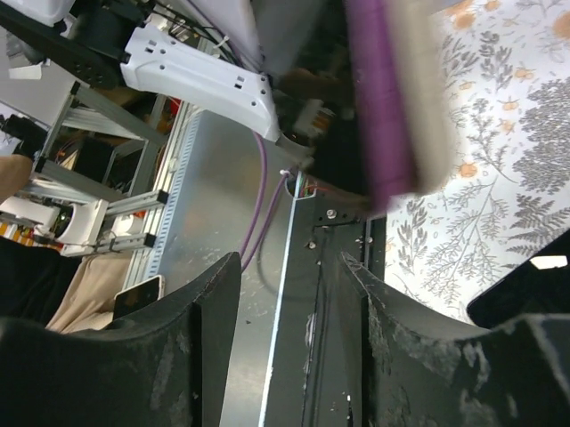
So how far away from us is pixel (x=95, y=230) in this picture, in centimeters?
91.7

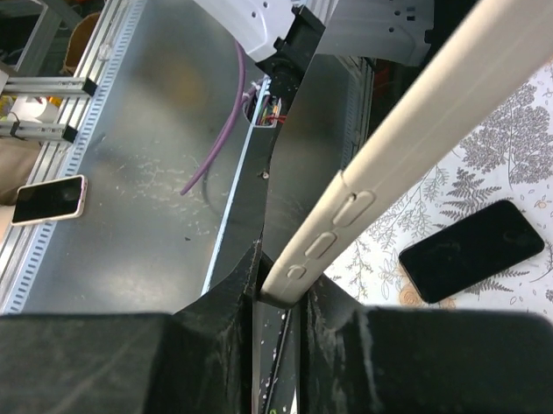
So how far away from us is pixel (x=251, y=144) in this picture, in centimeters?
54.3

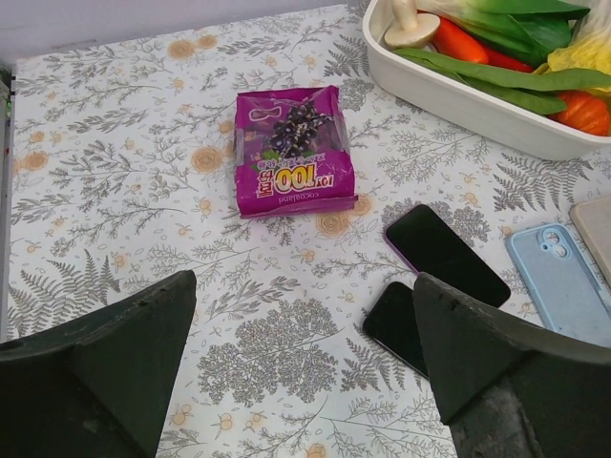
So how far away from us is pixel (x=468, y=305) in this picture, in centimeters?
10.5

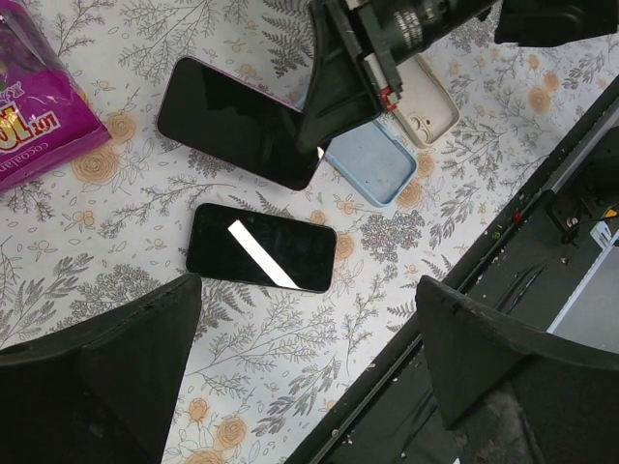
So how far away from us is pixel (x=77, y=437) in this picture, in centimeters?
7.2

